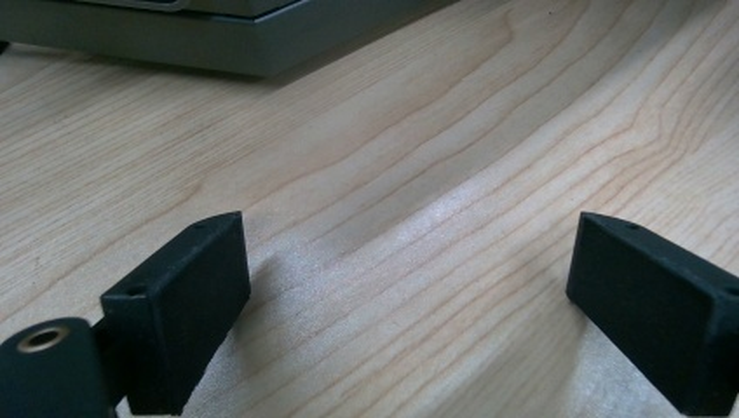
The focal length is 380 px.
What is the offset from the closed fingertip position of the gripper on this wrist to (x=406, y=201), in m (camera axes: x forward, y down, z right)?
(0.030, -0.011, 0.004)

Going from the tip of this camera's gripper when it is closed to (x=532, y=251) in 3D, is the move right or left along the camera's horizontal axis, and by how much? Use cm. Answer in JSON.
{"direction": "right", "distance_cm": 4.7}

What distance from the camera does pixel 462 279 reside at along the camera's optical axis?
0.126 meters

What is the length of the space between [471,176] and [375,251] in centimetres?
4.9

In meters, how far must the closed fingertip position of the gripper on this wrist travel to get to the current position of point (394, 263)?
0.020

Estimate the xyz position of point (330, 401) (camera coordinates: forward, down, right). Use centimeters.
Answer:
(10.7, 5.5, -1.1)

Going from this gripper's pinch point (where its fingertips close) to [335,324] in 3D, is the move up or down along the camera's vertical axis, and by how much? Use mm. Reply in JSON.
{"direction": "down", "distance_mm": 29}

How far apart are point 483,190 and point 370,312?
0.209 ft

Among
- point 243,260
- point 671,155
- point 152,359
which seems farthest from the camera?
point 671,155

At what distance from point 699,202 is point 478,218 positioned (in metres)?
0.083

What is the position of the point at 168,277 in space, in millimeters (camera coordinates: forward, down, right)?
(65, 12, -35)

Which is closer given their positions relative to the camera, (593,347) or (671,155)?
(593,347)

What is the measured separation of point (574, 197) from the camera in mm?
142

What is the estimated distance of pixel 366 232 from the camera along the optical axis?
0.447ft

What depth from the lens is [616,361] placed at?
0.100 metres

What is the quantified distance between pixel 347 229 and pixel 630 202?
10.6 centimetres

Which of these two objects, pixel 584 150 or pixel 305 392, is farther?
pixel 584 150

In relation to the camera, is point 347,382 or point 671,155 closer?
point 347,382

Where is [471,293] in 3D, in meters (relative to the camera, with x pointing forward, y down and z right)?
(0.124, 0.027, 0.033)

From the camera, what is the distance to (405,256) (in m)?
0.131

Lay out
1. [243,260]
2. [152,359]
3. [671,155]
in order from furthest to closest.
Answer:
[671,155] → [243,260] → [152,359]

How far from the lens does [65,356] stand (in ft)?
0.175

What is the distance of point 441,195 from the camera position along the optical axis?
14.4 cm

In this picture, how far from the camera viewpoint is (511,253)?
5.15 inches

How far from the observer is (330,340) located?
0.117 meters

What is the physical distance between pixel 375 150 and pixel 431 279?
0.059 meters

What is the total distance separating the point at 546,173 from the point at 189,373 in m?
0.137
